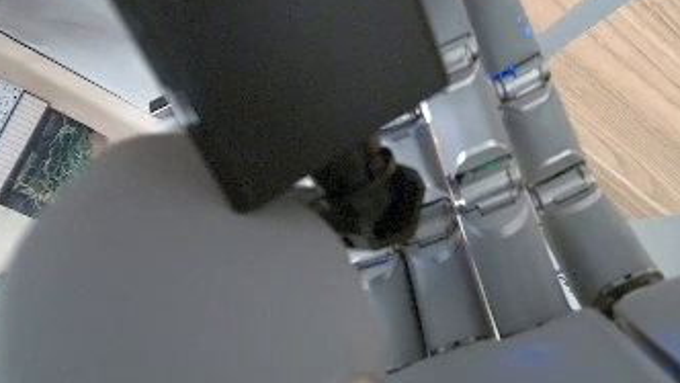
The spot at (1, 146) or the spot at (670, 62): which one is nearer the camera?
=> The spot at (670, 62).
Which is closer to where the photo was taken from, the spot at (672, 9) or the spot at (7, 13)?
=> The spot at (672, 9).
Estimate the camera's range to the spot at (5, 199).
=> About 63.3cm.
